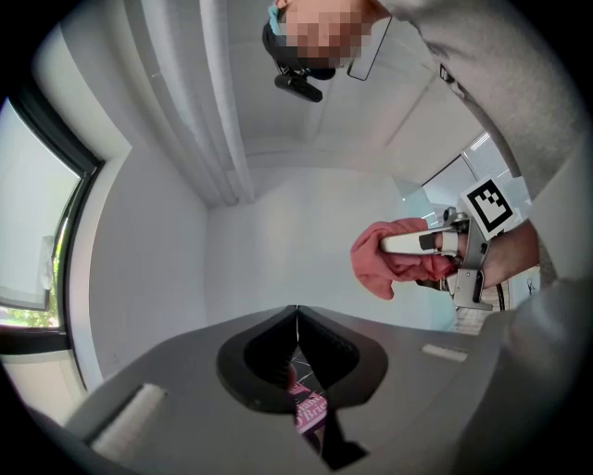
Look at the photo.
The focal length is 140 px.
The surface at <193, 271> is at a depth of 98.3cm.
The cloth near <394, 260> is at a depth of 17.4cm.
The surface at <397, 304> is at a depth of 122.0cm.
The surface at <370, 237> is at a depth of 19.8cm.
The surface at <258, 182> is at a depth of 143.3cm.
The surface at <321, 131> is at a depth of 131.1cm.
